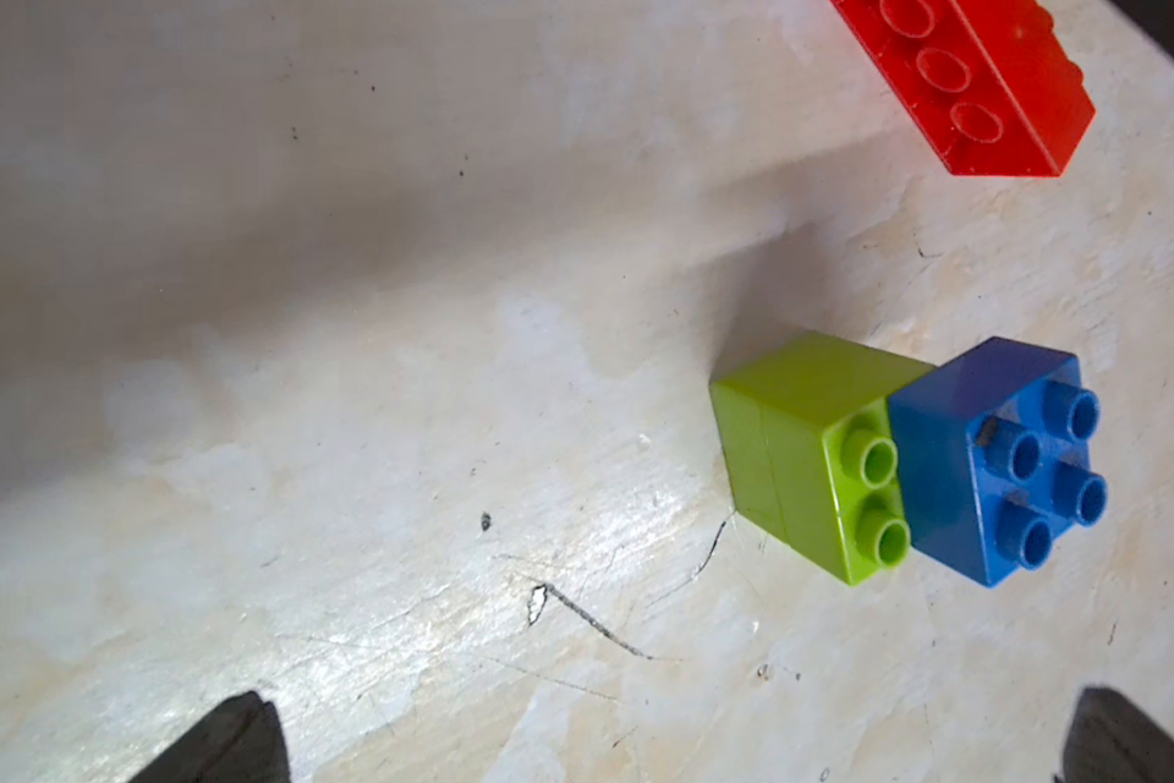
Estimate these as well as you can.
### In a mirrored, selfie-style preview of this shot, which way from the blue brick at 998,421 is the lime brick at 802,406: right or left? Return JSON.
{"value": "right"}

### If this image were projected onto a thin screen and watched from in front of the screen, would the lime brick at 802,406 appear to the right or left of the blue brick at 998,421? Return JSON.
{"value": "left"}

